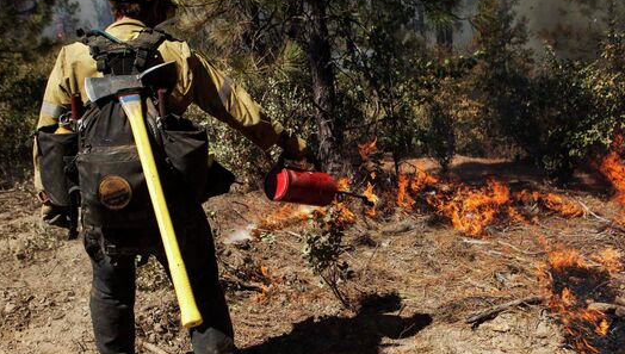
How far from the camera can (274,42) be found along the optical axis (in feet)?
19.3

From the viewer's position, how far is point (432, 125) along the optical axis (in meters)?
9.21

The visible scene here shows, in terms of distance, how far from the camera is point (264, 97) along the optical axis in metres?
6.04

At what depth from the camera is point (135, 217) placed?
6.63 feet

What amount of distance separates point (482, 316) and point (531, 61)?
8998 millimetres

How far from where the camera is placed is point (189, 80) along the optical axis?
2325mm

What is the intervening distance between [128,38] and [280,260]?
7.94ft

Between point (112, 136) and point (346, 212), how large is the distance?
7.29 ft

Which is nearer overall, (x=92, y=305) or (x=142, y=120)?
(x=142, y=120)

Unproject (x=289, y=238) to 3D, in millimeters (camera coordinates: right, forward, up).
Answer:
(-208, 4746, -553)

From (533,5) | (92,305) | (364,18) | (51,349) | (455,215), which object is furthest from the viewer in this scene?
(533,5)

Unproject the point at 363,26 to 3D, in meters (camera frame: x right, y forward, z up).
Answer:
(0.56, 5.89, 1.65)

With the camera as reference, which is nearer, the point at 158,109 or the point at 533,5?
the point at 158,109

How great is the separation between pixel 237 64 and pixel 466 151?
7558 millimetres

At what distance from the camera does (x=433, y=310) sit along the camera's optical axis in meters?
3.38

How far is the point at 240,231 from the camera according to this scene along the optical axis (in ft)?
16.4

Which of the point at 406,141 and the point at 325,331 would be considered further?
the point at 406,141

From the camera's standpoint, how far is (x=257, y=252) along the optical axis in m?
4.40

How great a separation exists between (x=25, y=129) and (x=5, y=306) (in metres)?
4.97

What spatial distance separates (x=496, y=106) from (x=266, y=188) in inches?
307

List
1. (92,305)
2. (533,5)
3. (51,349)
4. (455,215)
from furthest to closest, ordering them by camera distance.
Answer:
(533,5) > (455,215) > (51,349) > (92,305)

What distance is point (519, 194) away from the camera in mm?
6225

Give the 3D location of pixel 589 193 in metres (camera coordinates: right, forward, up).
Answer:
(3.57, 6.91, -0.22)
